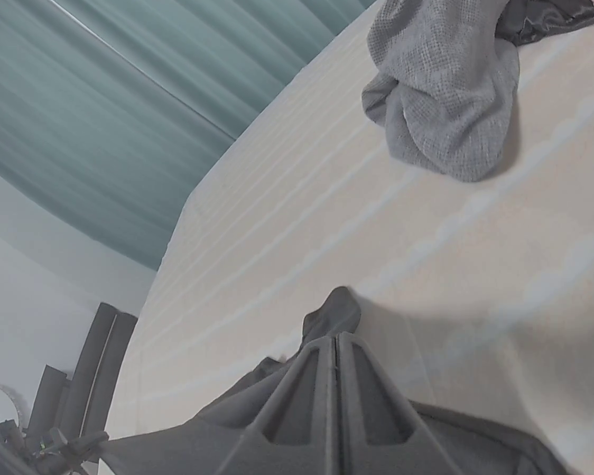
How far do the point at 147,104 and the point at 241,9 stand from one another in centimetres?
77.0

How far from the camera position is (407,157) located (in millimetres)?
226

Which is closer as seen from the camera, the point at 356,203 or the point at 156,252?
the point at 356,203

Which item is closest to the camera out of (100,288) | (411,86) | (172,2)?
(411,86)

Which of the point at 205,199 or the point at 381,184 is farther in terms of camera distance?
the point at 205,199

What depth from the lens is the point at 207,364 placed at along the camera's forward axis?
0.40 meters

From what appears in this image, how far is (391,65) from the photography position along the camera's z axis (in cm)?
19.4

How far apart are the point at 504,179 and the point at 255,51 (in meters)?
1.39

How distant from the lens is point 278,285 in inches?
13.36

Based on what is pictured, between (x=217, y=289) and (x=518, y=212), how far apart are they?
46.4 centimetres

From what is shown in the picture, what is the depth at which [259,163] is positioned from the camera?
2.287 ft

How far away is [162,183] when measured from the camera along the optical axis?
179.5 cm

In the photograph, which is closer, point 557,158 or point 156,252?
point 557,158

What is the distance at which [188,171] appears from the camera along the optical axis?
67.56 inches

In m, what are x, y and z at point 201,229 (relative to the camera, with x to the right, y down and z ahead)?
(-0.300, -0.022, 0.846)

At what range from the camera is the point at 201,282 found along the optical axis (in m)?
0.59

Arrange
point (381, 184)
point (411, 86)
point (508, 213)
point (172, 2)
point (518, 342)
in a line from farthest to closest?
point (172, 2), point (381, 184), point (411, 86), point (508, 213), point (518, 342)

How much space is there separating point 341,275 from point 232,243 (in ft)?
1.11

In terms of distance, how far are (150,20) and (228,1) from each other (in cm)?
42.9

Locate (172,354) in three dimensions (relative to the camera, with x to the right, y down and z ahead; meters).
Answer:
(-0.262, 0.246, 0.539)

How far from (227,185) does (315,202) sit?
564mm

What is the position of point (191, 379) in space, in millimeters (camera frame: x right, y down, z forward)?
(-172, 230, 416)

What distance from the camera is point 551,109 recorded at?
0.14 metres
